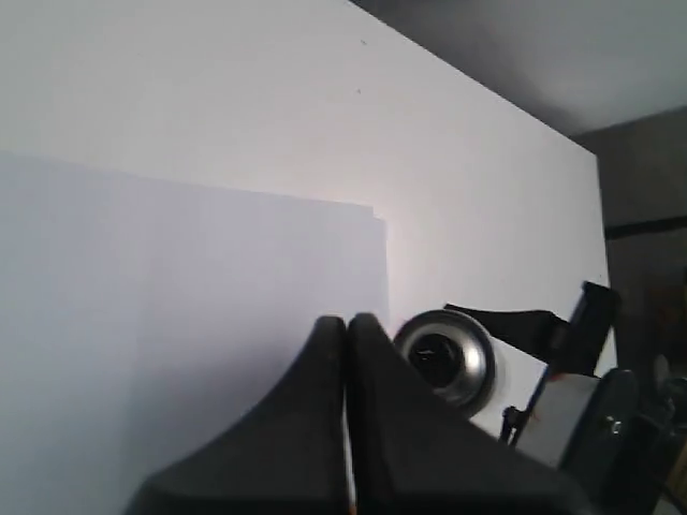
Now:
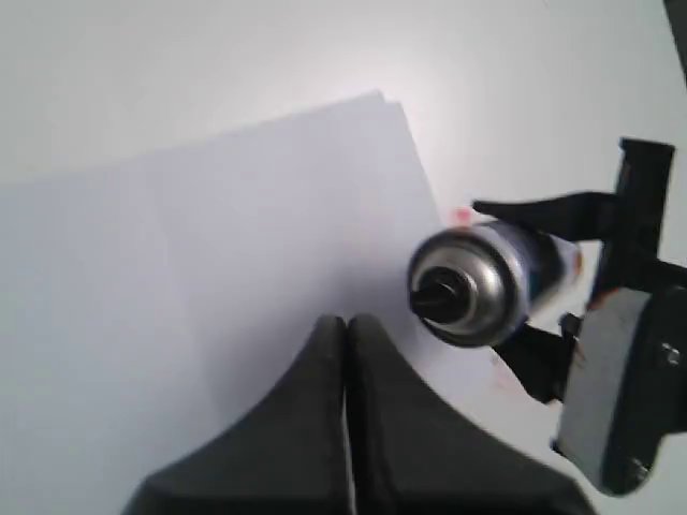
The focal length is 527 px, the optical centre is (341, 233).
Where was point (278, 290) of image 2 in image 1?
[257, 328]
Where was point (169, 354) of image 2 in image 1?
[151, 346]
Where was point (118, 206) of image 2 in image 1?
[159, 208]
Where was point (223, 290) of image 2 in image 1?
[214, 310]
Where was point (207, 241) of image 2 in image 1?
[216, 264]
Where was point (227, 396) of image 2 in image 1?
[184, 405]
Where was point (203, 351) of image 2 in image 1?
[179, 355]
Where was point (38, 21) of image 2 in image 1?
[155, 53]
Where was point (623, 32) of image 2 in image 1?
[575, 235]
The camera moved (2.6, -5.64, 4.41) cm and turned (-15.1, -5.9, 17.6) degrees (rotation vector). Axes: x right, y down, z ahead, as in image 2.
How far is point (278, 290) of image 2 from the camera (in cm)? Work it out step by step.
Match in image 1: (257, 328)
Lens distortion: small
With the camera's turn undone = (257, 328) rotated by (15.1, 5.9, -17.6) degrees = (323, 202)
Disparity in y = 202 - 290 = -88 px
Pixels from centre = 202 - 233 = -31 px
Depth = (focal length × move down - pixels from centre × move ahead) / disparity = (527 × (-5.64) - (-31) × 4.41) / (-88) = (-2972.28 - (-136.71)) / (-88) = -2835.57 / (-88) = 32.2 cm
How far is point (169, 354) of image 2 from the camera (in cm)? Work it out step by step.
Match in image 1: (151, 346)
Lens distortion: small
With the camera's turn undone = (151, 346) rotated by (15.1, 5.9, -17.6) degrees = (234, 247)
Disparity in y = 247 - 354 = -107 px
Pixels from centre = 247 - 233 = 14 px
Depth = (focal length × move down - pixels from centre × move ahead) / disparity = (527 × (-5.64) - 14 × 4.41) / (-107) = (-2972.28 - 61.74) / (-107) = -3034.02 / (-107) = 28.4 cm
